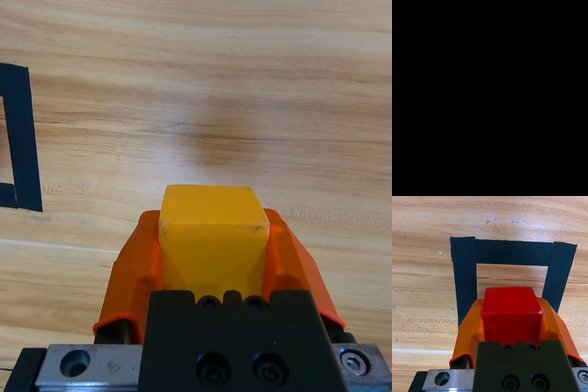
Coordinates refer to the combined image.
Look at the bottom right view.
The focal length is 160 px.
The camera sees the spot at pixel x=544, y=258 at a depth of 0.134 m.
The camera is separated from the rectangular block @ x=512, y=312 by 0.108 m.
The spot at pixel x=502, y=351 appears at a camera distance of 0.075 m.
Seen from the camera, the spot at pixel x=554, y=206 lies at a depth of 0.115 m.
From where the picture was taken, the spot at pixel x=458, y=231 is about 0.127 m away.
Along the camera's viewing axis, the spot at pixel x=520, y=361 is 0.070 m out.
